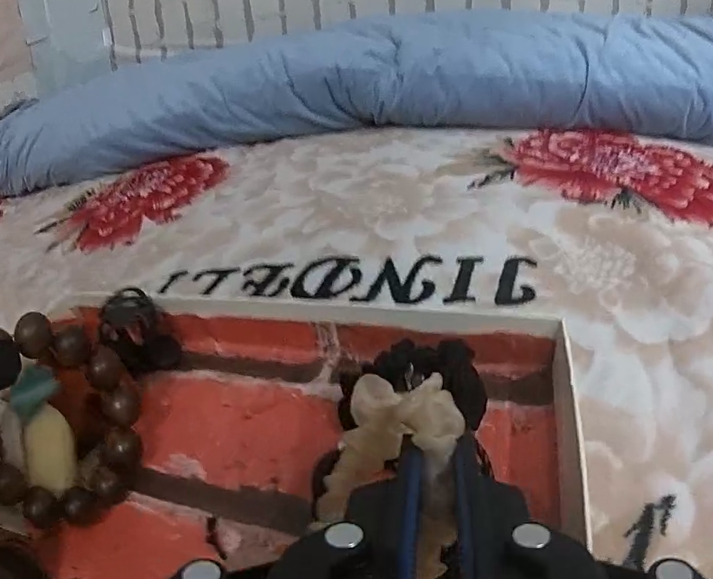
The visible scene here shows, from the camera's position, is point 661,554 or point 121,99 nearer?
point 661,554

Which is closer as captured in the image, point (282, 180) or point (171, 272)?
point (171, 272)

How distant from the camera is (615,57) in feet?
1.590

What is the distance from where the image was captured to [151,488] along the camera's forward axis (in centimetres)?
19.0

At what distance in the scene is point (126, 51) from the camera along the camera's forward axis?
994mm

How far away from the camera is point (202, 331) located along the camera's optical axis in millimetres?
267

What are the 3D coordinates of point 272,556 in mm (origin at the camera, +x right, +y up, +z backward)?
(-36, -101, -157)

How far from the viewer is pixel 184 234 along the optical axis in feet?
1.372

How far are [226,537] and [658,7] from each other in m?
1.136

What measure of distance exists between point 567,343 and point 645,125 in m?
0.473

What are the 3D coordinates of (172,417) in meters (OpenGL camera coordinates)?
(-0.099, -0.064, -0.226)

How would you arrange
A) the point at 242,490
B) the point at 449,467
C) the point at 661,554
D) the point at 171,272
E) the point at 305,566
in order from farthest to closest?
the point at 171,272
the point at 242,490
the point at 661,554
the point at 449,467
the point at 305,566

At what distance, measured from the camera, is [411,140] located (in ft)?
1.791

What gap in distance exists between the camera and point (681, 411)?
0.574 ft

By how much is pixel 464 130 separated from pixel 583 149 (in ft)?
0.515

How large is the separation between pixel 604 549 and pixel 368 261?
0.233 metres

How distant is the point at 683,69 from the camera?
1.483ft

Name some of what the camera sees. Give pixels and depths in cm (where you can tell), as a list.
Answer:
- cream bracelet [403, 415]
- rolled blue quilt [471, 79]: 52.8 cm
- wooden bead bracelet [94, 426]
- dark hair tie [135, 321]
- teal cap [34, 388]
